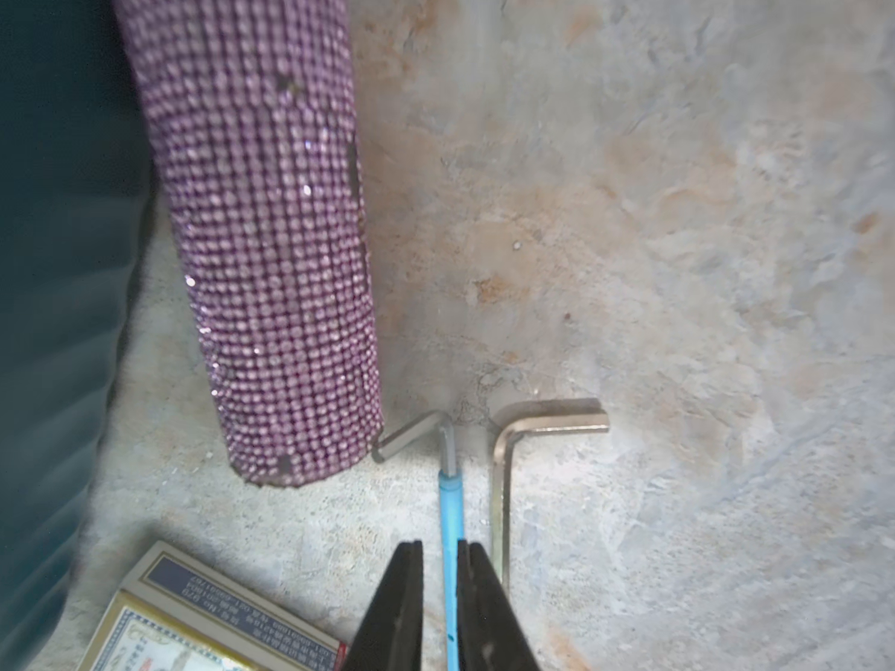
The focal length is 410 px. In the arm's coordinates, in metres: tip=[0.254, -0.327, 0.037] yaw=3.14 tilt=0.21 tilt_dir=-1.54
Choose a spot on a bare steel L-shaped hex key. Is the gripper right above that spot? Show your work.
Bare steel L-shaped hex key: pixel (500, 493)
Spot straight below the gripper: (447, 485)
Gap right in the image ≈ 0.015 m
Gap up in the image ≈ -0.004 m
Image right, in the arm's axes = (cos(yaw), sin(yaw)) = (cos(3.14), sin(3.14)) = (-1.000, 0.002)
Image up, in the arm's axes = (-sin(yaw), cos(yaw)) = (-0.002, -1.000)
Move = gap right · image right + gap up · image up = 0.015 · (-1.000, 0.002) + (-0.004) · (-0.002, -1.000) = (-0.015, 0.004) m
Target = tip + move = (0.254, -0.327) + (-0.015, 0.004) = (0.239, -0.323) m
Distance to move = √((-0.015)² + 0.004²) = 0.016 m
Lined up (within 0.02 m)? 0.016 < 0.02, so yes
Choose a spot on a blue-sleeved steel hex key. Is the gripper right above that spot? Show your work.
Blue-sleeved steel hex key: pixel (451, 511)
Spot straight below the gripper: (447, 485)
Gap right in the image ≈ 0.001 m
Gap up in the image ≈ -0.008 m
Image right, in the arm's axes = (cos(yaw), sin(yaw)) = (cos(3.14), sin(3.14)) = (-1.000, 0.002)
Image up, in the arm's axes = (-sin(yaw), cos(yaw)) = (-0.002, -1.000)
Move = gap right · image right + gap up · image up = 0.001 · (-1.000, 0.002) + (-0.008) · (-0.002, -1.000) = (-0.001, 0.008) m
Target = tip + move = (0.254, -0.327) + (-0.001, 0.008) = (0.253, -0.319) m
Distance to move = √((-0.001)² + 0.008²) = 0.008 m
Lined up (within 0.02 m)? 0.008 < 0.02, so yes
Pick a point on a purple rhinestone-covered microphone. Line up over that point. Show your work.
Purple rhinestone-covered microphone: pixel (268, 230)
Spot straight below the gripper: (447, 485)
Gap right in the image ≈ -0.031 m
Gap up in the image ≈ 0.070 m
Image right, in the arm's axes = (cos(yaw), sin(yaw)) = (cos(3.14), sin(3.14)) = (-1.000, 0.002)
Image up, in the arm's axes = (-sin(yaw), cos(yaw)) = (-0.002, -1.000)
Move = gap right · image right + gap up · image up = -0.031 · (-1.000, 0.002) + 0.070 · (-0.002, -1.000) = (0.031, -0.070) m
Target = tip + move = (0.254, -0.327) + (0.031, -0.070) = (0.285, -0.397) m
Distance to move = √(0.031² + (-0.070)²) = 0.077 m
Already lined up (within 0.02 m)? 0.077 ≥ 0.02, so no
